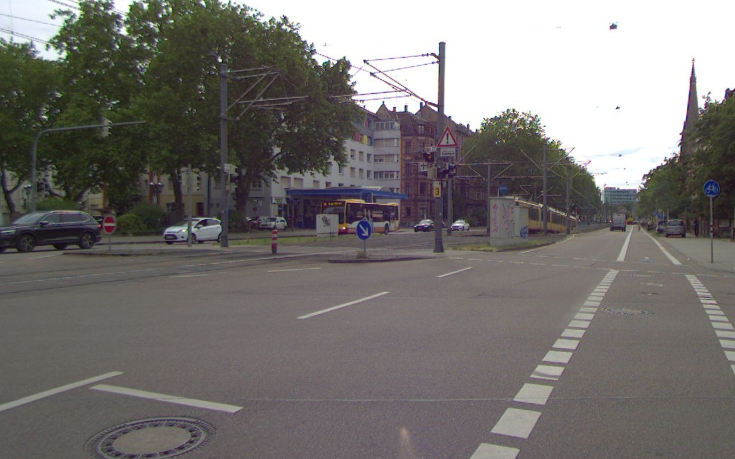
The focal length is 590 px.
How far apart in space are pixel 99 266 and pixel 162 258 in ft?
10.3

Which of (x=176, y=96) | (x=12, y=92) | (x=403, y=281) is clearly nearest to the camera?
(x=403, y=281)

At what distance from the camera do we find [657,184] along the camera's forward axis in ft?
189

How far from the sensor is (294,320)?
7775 millimetres

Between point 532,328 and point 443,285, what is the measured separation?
4.21 meters

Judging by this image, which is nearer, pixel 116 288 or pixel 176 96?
pixel 116 288

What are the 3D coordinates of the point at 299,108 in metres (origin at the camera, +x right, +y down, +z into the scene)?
(-6.28, -10.87, 55.13)

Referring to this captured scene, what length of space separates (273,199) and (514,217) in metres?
52.8

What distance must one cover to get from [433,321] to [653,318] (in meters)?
3.17

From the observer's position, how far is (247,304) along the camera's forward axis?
912cm

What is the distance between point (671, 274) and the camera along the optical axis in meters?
14.7

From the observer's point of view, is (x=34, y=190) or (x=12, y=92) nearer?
(x=34, y=190)

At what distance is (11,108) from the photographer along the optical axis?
206 ft

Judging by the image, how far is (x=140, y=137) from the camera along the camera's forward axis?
165 feet

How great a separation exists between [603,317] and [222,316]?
5.31 m

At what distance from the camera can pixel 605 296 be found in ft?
33.6

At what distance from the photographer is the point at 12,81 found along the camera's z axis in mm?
58704

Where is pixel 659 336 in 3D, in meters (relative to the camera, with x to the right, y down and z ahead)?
(3.50, 1.24, 6.80)

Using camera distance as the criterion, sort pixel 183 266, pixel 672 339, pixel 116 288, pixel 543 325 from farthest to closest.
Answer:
pixel 183 266 > pixel 116 288 > pixel 543 325 > pixel 672 339

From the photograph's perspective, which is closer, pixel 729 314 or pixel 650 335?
pixel 650 335

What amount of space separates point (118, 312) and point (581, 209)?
223 ft

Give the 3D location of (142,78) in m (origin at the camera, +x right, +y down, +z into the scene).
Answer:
(-21.76, -14.14, 58.50)

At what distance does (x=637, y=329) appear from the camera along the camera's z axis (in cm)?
728
